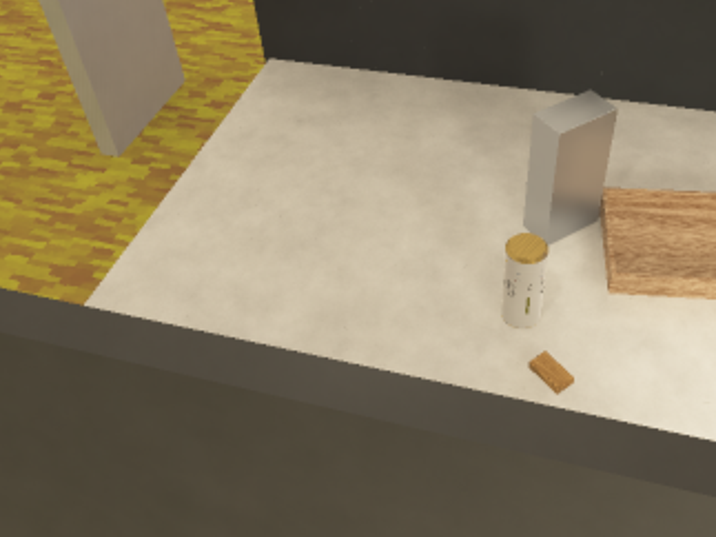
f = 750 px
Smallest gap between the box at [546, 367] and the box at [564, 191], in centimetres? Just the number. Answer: 20
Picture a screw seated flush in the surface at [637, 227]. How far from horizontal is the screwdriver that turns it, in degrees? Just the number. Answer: 90
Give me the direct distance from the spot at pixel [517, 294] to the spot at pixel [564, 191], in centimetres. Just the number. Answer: 18
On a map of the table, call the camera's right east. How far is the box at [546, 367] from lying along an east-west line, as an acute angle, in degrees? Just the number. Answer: 57
